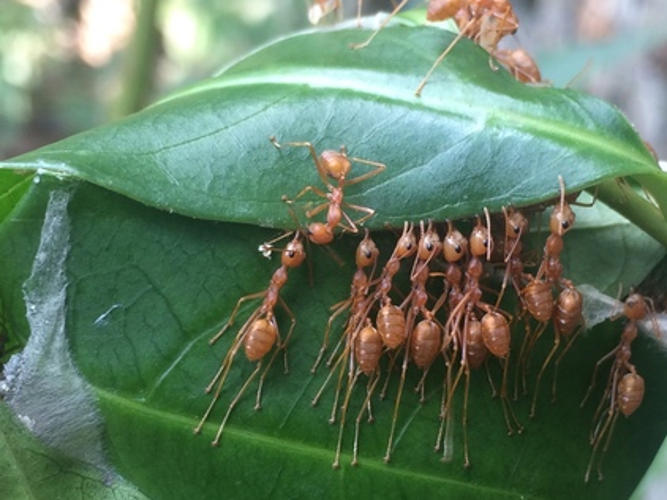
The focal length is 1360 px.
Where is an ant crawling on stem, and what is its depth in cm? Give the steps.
Pixel: (618, 382)
Opposite edges: (587, 481), (640, 295)
Span in the image = √((640 - 587)² + (481 - 295)²) = 193 px
Physical span ≈ 1.2 cm
Depth = focal length · physical span / span in the image = 1360 · 1.2 / 193 = 8.5 cm
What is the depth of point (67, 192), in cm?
8.0
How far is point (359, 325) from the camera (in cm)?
8.4
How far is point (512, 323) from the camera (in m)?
0.087
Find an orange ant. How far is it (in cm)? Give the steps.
Pixel: (471, 331)
Opposite edges: (468, 467), (478, 220)
Span in the image = √((478 - 468)² + (467 - 220)²) = 247 px
Physical span ≈ 1.5 cm
Depth = focal length · physical span / span in the image = 1360 · 1.5 / 247 = 8.3 cm
